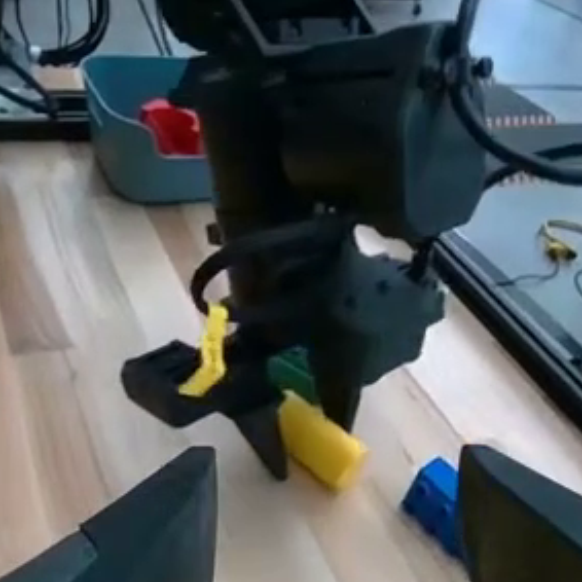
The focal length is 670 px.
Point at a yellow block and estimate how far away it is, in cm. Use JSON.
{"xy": [328, 451], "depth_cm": 38.5}
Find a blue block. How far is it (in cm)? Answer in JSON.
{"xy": [432, 494], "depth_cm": 36.8}
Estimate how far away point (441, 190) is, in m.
0.26
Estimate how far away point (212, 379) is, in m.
0.31
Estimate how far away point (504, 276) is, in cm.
247.5
